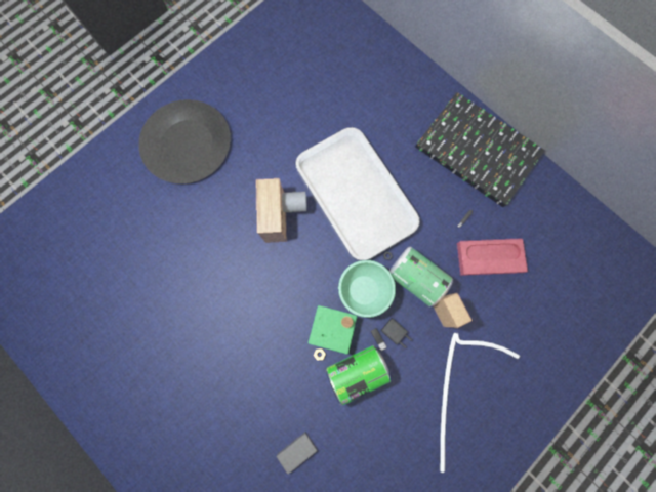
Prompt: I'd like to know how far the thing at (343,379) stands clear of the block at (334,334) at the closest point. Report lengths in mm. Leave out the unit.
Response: 8

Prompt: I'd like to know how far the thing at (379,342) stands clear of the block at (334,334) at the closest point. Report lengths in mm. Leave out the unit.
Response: 38

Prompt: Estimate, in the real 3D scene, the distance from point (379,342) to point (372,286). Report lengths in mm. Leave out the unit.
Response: 117

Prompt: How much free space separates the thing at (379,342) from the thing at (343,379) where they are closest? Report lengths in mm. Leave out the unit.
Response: 11

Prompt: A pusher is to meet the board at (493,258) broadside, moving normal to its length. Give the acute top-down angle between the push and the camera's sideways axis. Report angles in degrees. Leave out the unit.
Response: 87

